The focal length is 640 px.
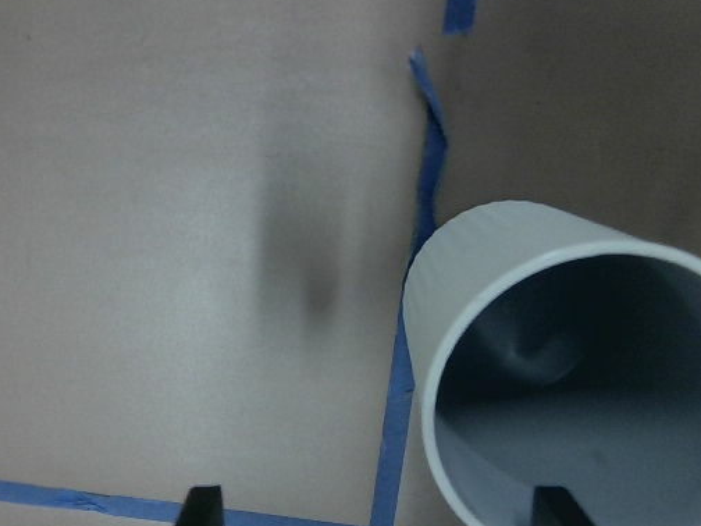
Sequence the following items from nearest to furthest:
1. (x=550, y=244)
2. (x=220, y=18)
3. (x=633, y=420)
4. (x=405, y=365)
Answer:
1. (x=550, y=244)
2. (x=633, y=420)
3. (x=220, y=18)
4. (x=405, y=365)

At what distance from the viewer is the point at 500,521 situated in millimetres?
167

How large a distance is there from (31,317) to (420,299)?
6.01 inches

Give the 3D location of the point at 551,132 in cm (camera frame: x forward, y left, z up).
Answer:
(22.8, -7.0, 4.5)

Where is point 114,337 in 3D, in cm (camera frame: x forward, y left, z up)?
(24.6, 9.1, -2.9)

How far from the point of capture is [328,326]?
24.5cm

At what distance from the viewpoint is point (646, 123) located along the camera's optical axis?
22.8cm

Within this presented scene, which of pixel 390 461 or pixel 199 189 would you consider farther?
pixel 390 461

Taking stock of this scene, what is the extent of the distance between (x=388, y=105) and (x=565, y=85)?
6.1 centimetres

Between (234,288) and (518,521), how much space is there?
0.127m

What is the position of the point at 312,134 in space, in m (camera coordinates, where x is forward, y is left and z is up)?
(0.228, 0.014, 0.045)

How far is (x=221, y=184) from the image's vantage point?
0.761 feet

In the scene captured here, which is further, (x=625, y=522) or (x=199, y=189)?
(x=199, y=189)

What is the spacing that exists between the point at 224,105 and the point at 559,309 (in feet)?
0.465

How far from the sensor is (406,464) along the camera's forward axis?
259 mm

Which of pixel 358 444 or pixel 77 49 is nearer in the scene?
pixel 77 49

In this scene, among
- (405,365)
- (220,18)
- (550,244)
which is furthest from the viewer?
(405,365)

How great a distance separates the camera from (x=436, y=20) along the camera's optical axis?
8.64 inches

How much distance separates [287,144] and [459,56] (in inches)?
2.60

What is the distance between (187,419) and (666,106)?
8.33 inches

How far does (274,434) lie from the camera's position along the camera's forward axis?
25.6cm

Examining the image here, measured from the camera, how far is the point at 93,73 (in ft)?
0.729

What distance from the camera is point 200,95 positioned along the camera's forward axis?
0.225 metres
